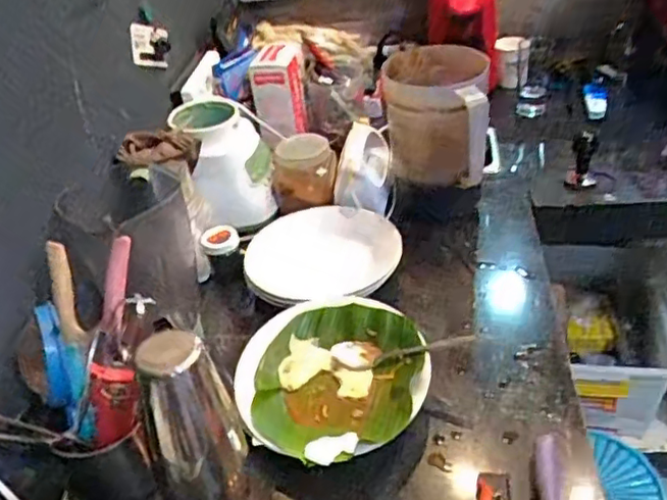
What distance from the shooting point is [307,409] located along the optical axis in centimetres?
74.5

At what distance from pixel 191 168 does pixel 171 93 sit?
8.83 inches

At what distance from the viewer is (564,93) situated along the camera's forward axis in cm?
139.1

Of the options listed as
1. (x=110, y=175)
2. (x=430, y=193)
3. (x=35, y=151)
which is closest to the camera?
(x=35, y=151)

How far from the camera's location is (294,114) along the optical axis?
125.9 cm

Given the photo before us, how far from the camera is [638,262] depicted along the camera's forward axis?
1568mm

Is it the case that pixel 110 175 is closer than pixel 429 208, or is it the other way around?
pixel 110 175

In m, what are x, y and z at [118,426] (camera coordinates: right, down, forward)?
(-0.218, 0.179, 0.660)

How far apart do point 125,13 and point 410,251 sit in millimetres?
563

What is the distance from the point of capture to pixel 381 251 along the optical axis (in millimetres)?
1028

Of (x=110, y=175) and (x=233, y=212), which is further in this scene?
(x=233, y=212)

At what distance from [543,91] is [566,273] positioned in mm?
430

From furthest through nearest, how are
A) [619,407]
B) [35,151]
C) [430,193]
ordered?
[619,407]
[430,193]
[35,151]

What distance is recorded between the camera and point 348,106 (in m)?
1.250

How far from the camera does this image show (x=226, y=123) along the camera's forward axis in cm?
100.7

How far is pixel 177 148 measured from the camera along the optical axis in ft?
3.024

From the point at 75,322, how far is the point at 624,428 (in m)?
1.214

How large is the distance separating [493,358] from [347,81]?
0.629 meters

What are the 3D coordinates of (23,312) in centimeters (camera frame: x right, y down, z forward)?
(-32.7, 6.6, 68.5)

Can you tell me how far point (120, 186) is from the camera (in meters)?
0.911

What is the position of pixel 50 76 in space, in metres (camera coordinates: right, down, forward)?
(-0.346, -0.213, 0.793)

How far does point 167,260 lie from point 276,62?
523 mm

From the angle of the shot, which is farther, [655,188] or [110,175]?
[655,188]
